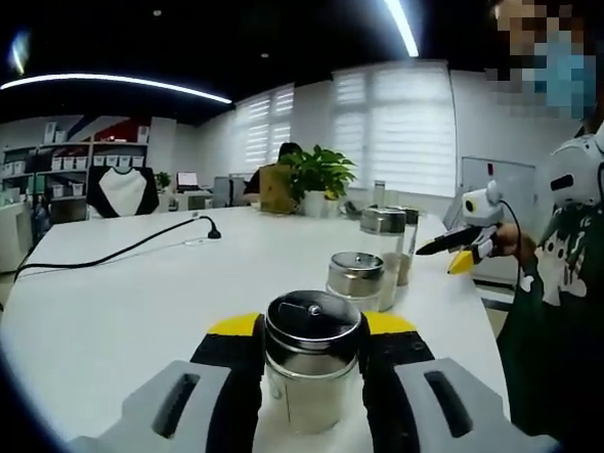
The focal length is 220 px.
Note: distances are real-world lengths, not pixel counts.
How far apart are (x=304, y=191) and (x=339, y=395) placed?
100.5cm

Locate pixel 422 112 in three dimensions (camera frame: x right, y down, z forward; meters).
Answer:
(1.382, -1.314, 1.957)

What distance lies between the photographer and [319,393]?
8.3cm

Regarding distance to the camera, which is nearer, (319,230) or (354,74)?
(319,230)

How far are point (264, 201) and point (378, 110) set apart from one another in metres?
2.08

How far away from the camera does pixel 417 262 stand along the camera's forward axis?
423 millimetres

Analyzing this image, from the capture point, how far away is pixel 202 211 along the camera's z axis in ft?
3.40

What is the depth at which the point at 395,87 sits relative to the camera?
207.6 cm

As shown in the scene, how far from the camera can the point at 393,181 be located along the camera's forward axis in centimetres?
230.7

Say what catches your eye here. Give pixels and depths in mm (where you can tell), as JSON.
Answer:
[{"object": "short seasoning bottle", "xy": [311, 360], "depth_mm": 77}, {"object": "white table", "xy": [131, 304]}]

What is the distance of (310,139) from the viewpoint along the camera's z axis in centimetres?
287.1

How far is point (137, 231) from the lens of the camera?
1.721 feet

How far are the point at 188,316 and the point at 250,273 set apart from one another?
0.15m

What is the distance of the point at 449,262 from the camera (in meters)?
0.41

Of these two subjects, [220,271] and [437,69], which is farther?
[437,69]

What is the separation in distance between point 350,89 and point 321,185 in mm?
2211

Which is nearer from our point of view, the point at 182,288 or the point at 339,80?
the point at 182,288

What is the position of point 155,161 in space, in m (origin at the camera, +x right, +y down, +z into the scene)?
(-3.294, -1.411, 3.819)
